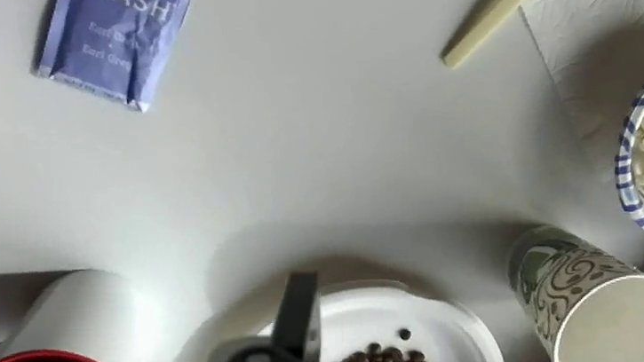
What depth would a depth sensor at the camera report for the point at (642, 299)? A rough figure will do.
39 cm

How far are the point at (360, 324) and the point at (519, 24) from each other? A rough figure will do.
23 cm

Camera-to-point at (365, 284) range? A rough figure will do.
45 cm

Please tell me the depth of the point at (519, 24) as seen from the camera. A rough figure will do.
41 cm

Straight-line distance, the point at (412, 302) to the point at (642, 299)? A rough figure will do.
15 cm

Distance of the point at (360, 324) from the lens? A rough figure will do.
47 cm

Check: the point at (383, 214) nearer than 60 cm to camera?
Yes

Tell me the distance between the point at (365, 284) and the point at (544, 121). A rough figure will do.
17 cm

